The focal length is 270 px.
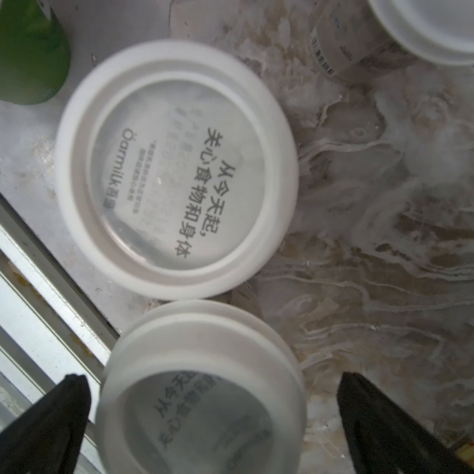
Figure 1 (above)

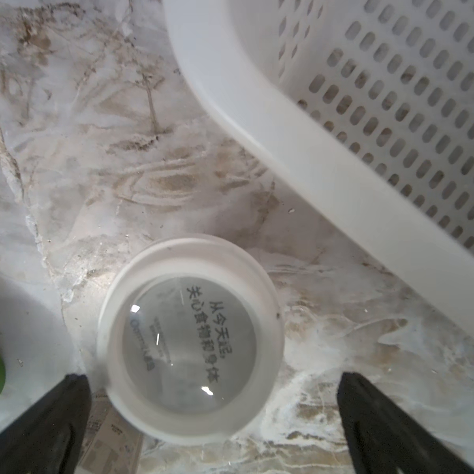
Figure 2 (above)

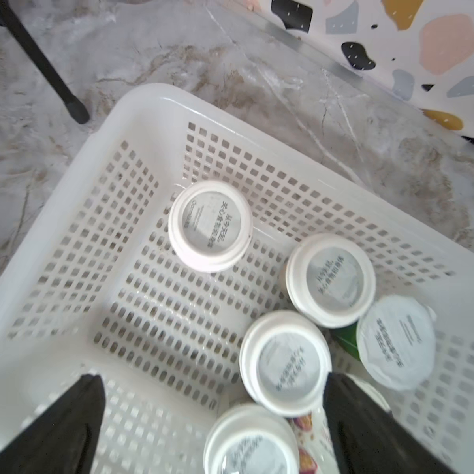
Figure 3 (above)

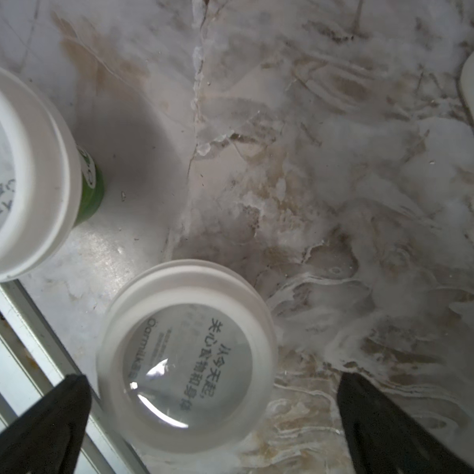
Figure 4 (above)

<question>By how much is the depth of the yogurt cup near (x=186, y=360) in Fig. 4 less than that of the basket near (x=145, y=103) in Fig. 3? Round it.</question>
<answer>10 cm</answer>
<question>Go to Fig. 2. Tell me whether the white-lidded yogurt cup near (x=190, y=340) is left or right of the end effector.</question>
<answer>left</answer>
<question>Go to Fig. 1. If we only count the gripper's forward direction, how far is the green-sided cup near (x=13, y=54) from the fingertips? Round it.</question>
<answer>approximately 5 cm</answer>
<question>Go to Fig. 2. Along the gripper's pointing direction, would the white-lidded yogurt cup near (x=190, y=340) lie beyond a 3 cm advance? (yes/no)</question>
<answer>no</answer>
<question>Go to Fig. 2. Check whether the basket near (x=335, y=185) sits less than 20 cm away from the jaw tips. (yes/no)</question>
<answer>yes</answer>
